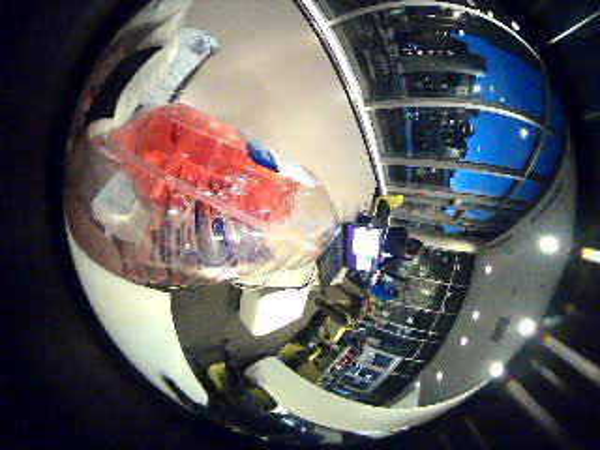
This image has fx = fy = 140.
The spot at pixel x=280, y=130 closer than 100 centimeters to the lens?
yep

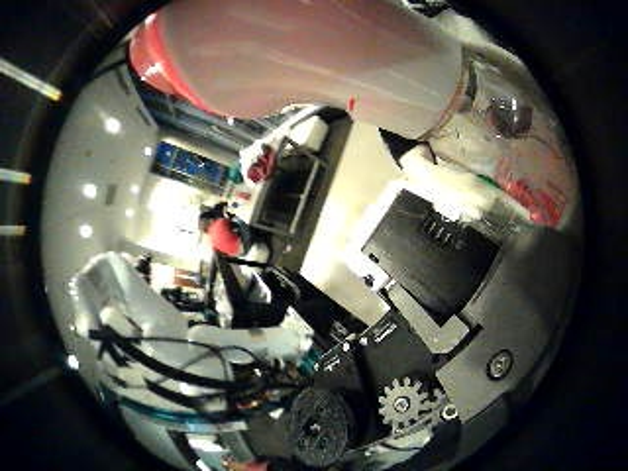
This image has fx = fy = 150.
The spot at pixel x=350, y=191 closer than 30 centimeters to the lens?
nope

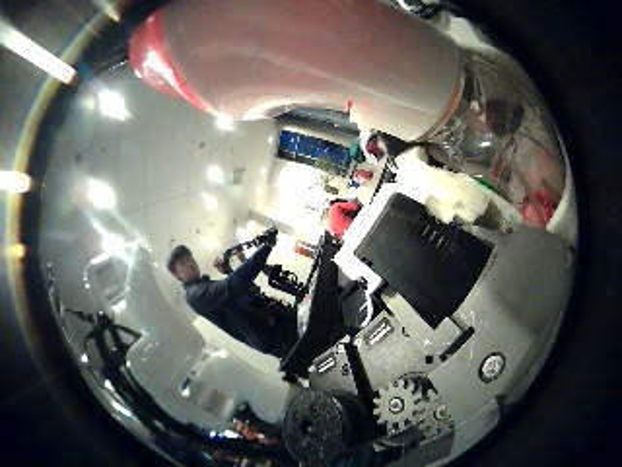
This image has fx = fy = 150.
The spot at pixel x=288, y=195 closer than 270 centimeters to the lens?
nope

